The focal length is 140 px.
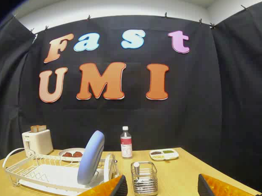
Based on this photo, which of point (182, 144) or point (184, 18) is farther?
point (184, 18)

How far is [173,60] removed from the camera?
96.1 cm

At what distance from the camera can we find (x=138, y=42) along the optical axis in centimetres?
99.9

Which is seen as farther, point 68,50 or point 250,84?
point 68,50

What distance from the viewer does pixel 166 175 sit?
409 mm

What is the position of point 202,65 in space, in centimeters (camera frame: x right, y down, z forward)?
(51.6, -30.2, 92.4)

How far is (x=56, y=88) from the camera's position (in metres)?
0.964

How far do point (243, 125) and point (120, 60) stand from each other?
97.3 centimetres

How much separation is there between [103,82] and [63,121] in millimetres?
431

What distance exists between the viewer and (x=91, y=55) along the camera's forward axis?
0.996 m

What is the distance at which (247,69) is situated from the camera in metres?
0.644

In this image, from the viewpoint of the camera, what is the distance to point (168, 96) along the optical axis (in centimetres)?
91.5

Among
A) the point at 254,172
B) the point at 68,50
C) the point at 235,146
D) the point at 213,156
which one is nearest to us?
the point at 254,172

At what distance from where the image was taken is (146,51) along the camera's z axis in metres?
0.979

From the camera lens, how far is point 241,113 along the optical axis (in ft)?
2.198

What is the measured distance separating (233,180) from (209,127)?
61.3 centimetres

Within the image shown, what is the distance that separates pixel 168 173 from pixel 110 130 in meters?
0.545

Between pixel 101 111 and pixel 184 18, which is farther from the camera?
pixel 184 18

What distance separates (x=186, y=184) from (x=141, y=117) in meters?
0.610

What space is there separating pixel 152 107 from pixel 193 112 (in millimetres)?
289

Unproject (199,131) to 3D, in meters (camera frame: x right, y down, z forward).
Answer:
(0.471, 0.258, 0.840)

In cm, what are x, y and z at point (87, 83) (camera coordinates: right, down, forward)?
(-30.7, -12.2, 94.9)

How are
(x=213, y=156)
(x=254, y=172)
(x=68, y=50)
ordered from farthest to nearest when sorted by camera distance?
1. (x=68, y=50)
2. (x=213, y=156)
3. (x=254, y=172)
